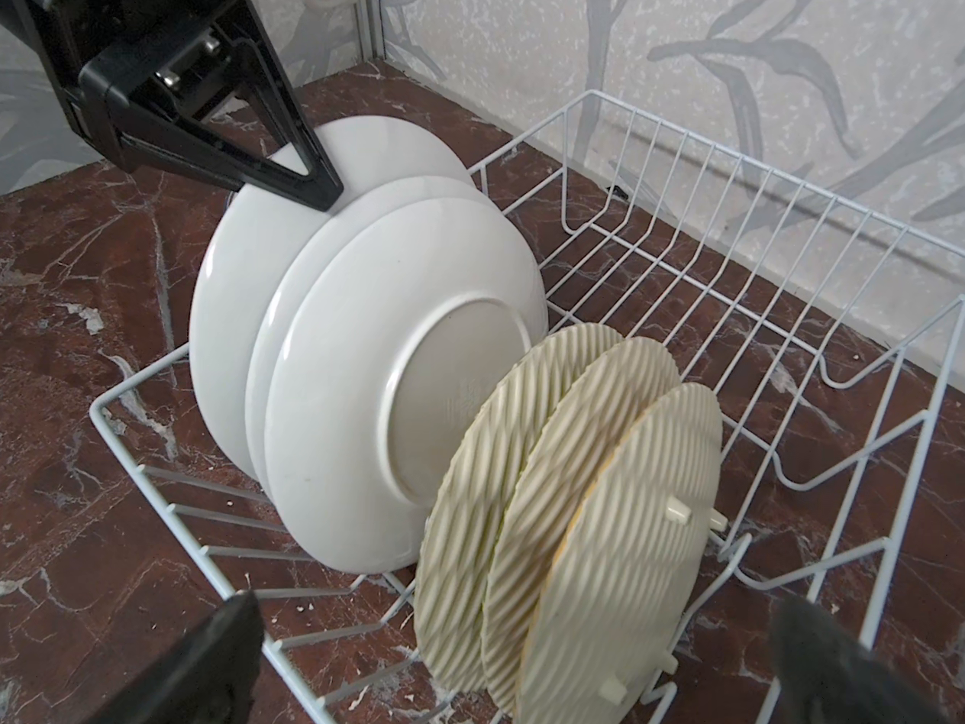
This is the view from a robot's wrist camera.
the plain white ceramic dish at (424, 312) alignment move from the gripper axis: Left by 0.045 m, down by 0.020 m
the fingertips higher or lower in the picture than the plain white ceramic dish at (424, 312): Lower
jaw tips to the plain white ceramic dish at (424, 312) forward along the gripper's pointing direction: 0.165 m
